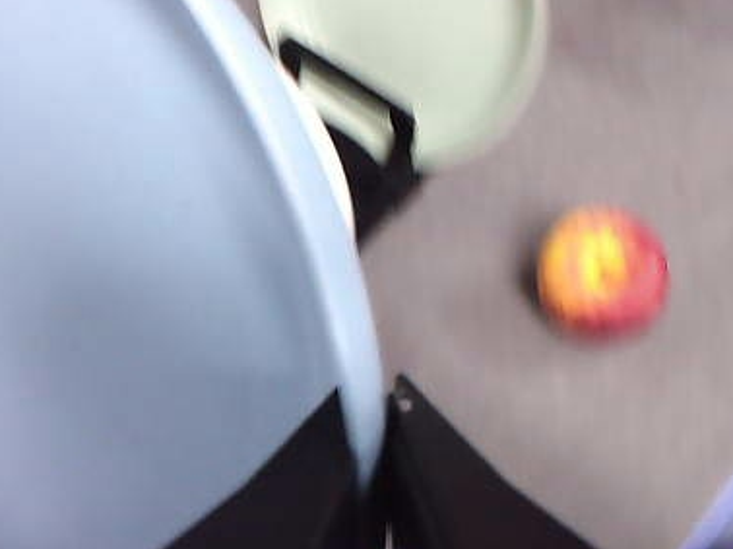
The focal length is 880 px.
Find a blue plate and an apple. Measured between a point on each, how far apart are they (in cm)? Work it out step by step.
Blue plate: pixel (14, 208), depth ≈ 16.9 cm
Apple: pixel (604, 270), depth ≈ 47.8 cm
Gap across the image ≈ 19.5 cm
Depth gap = 47.8 - 16.9 = 30.9 cm
Distance = √(gap across the image² + depth gap²) = √(19.5² + 30.9²) = 36.5 cm
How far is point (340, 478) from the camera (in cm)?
9.8
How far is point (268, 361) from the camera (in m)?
0.14
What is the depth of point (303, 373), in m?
0.14
